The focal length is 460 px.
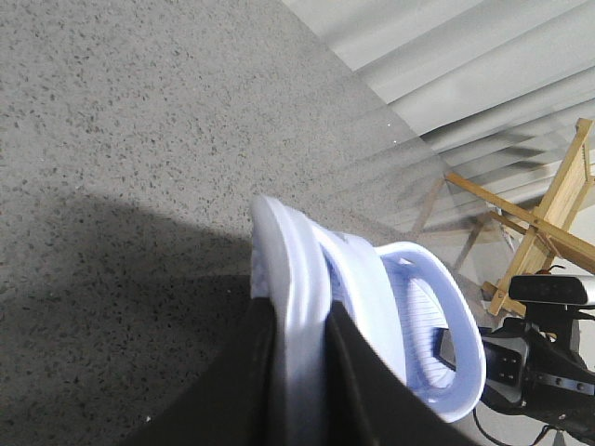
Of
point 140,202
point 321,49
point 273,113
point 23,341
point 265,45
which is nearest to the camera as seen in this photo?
point 23,341

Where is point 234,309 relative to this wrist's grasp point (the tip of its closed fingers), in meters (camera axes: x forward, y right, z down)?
(0.153, -0.037, 0.029)

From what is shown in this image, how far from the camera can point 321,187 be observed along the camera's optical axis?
16.89 inches

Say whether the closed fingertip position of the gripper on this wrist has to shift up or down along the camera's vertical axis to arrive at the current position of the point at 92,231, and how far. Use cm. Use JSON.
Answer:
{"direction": "up", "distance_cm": 2.1}

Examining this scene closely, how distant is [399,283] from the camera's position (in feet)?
0.85

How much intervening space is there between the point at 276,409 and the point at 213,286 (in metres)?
0.17

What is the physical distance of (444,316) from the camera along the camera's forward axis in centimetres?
25.2

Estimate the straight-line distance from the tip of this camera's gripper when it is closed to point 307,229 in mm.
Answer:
27

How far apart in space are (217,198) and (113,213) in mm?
80

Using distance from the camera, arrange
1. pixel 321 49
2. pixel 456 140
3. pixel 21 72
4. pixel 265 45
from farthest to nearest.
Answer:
pixel 456 140, pixel 321 49, pixel 265 45, pixel 21 72

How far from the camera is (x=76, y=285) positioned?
190 mm

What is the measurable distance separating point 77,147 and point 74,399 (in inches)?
4.25

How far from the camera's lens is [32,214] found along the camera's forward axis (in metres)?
0.18

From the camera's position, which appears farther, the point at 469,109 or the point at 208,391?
the point at 469,109

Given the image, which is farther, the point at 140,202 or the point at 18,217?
the point at 140,202

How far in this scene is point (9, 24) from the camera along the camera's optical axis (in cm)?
20.2

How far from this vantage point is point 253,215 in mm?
126

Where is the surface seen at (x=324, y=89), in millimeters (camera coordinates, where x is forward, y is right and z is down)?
(518, 30, -130)

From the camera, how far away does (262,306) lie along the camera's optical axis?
10.6 centimetres

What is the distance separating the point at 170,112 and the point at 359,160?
1.013ft

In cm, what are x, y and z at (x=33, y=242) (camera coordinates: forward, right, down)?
(18.1, -10.3, 1.5)

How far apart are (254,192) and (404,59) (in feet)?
1.34

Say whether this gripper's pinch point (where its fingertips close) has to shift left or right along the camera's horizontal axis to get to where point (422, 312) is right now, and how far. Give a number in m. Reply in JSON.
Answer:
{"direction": "right", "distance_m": 0.071}

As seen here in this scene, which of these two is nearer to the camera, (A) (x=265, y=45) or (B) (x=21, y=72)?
(B) (x=21, y=72)

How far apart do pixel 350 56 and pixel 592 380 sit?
451 millimetres

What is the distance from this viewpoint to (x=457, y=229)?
3.036 feet

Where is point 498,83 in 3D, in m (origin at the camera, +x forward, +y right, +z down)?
(0.756, 0.328, -0.199)
